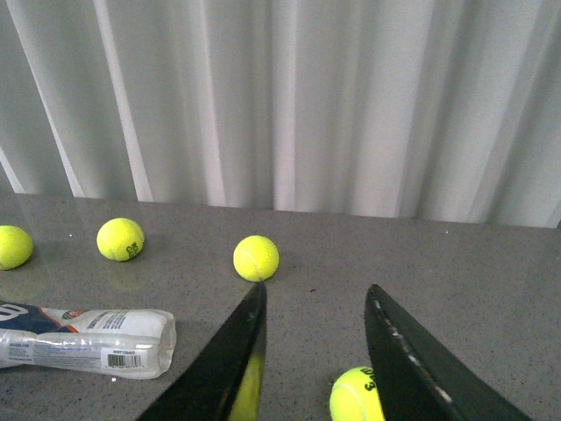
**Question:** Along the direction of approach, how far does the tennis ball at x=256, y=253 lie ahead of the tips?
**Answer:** 12.9in

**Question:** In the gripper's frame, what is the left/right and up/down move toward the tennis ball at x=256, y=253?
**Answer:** Left 1.7in; down 9.0in

